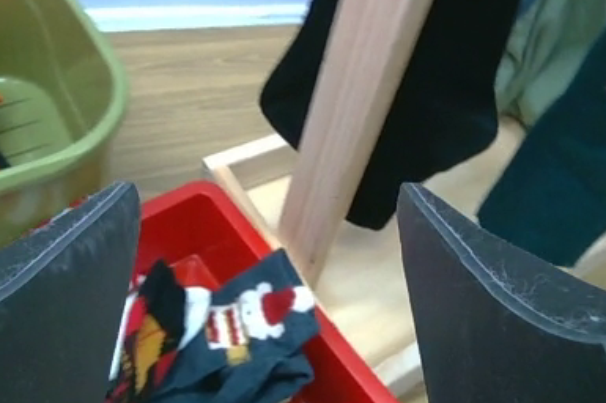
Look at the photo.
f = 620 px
[request] you're the gripper. is the loose socks near (235, 342) less than 50 centimeters from your fingertips? Reply YES or NO.
[reply] YES
